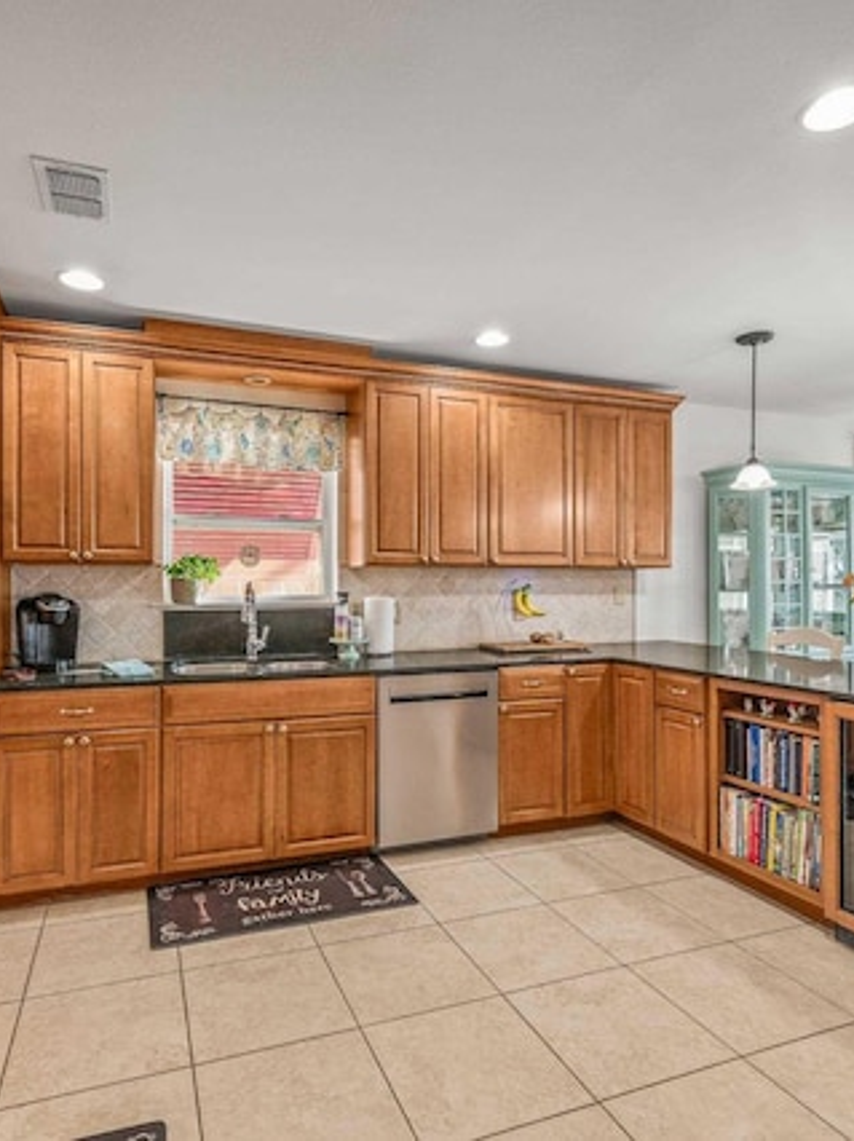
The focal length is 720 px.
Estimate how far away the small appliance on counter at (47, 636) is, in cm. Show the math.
Edges: (47, 592), (47, 670)
Real size ≈ 35.4 cm
Size in the image = 670 - 592 = 78 px
Distance = focal length · real size / size in the image = 720 · 35.4 / 78 = 326.8 cm
